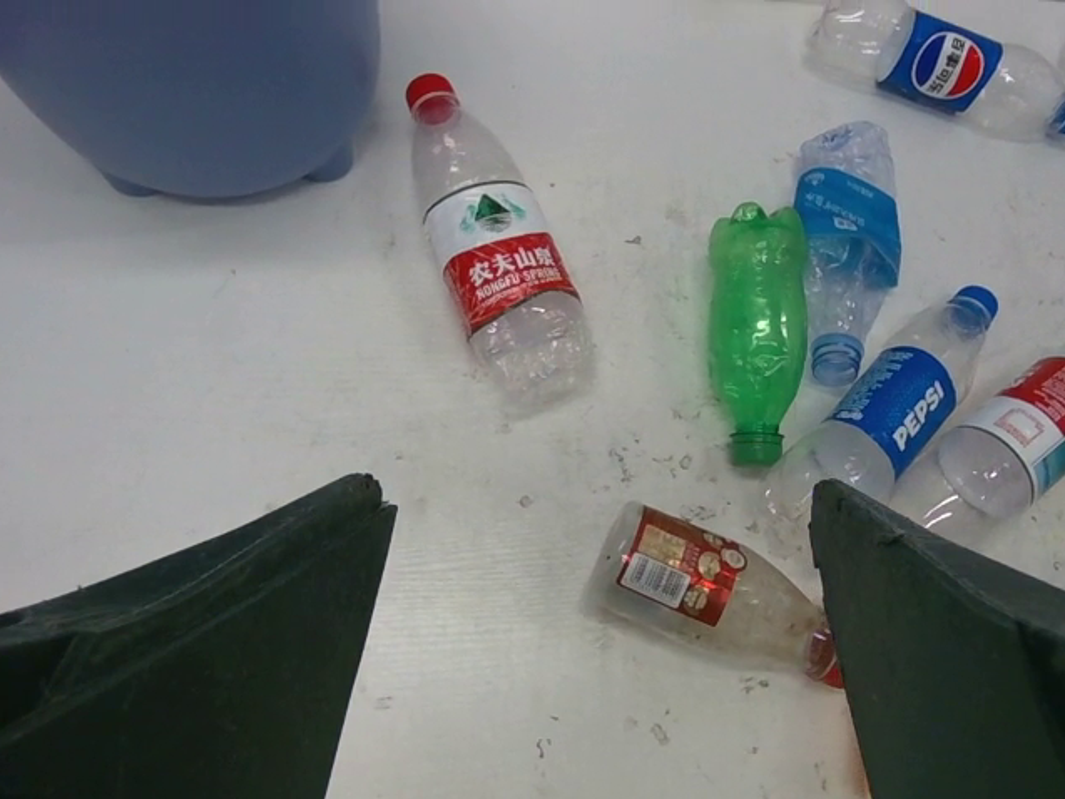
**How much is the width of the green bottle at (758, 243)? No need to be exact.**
Roughly 57 mm

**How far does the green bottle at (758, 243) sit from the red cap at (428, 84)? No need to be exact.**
Roughly 235 mm

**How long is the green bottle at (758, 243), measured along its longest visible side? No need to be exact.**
Roughly 156 mm

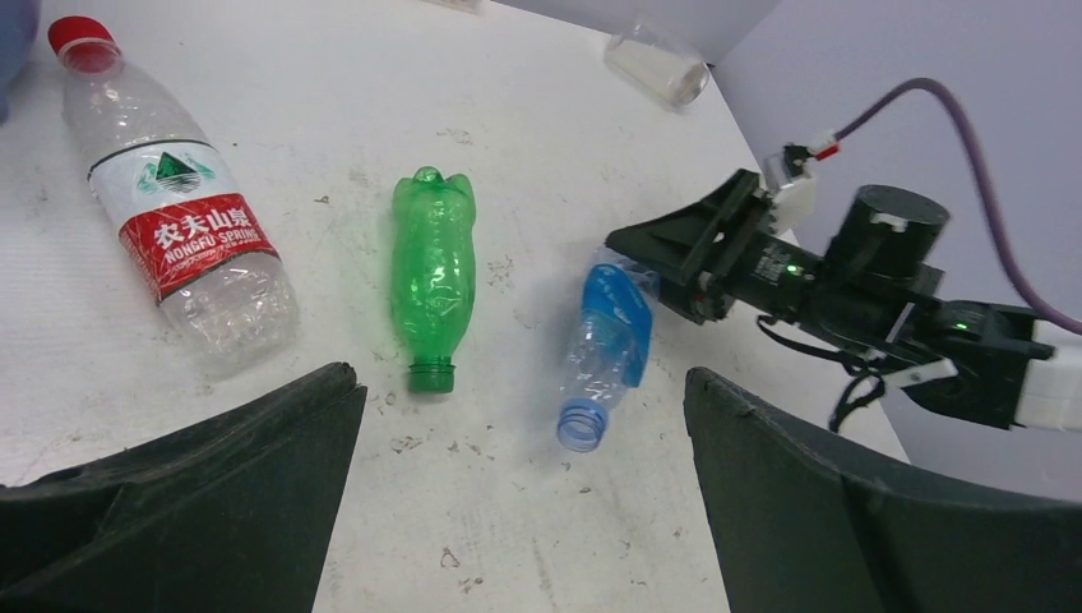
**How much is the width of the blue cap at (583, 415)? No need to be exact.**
Roughly 33 mm

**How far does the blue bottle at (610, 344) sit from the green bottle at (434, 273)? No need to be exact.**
Roughly 132 mm

